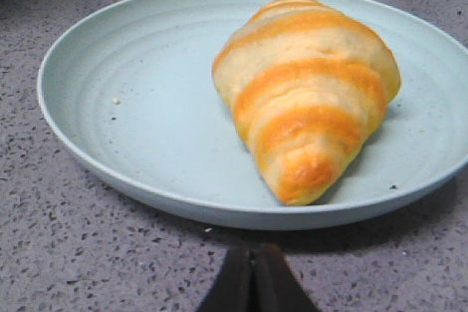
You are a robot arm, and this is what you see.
estimated width of the bread @ (x=307, y=94): 7.3 cm
the bread @ (x=307, y=94) depth estimate: 18.8 cm
the pale green round plate @ (x=115, y=103) range from camera: 23.6 cm
